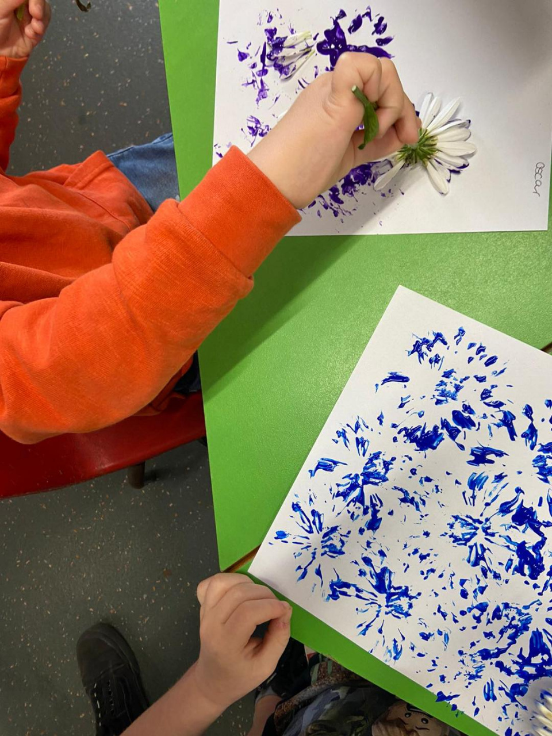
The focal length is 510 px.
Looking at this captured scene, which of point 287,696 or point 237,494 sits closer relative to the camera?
point 237,494

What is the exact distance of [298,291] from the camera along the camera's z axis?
488mm

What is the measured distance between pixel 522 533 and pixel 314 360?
245 millimetres

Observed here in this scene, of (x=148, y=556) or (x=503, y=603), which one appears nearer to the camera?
(x=503, y=603)

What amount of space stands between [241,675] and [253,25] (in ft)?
2.08

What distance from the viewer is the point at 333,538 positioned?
0.49 m

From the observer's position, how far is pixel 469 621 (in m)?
0.48

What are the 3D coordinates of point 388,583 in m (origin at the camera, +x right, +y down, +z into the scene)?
(0.11, 0.21, 0.49)

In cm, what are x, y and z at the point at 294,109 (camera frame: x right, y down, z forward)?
(2, -22, 43)

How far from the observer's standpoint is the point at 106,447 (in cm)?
61

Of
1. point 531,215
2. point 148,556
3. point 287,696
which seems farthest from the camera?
point 148,556

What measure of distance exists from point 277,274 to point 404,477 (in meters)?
0.23

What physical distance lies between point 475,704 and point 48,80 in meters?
1.27

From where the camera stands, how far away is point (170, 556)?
996 millimetres

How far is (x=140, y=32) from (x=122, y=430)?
2.75 ft

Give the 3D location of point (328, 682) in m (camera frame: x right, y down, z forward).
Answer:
(0.08, 0.47, 0.76)

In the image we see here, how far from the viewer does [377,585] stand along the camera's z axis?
49cm

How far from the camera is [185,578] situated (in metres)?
0.99

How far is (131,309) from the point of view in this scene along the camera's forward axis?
0.41 m

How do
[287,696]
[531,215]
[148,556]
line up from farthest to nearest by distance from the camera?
[148,556]
[287,696]
[531,215]

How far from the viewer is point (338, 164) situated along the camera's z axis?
17.0 inches

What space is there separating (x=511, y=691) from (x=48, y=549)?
0.89 meters

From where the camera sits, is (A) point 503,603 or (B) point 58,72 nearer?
(A) point 503,603
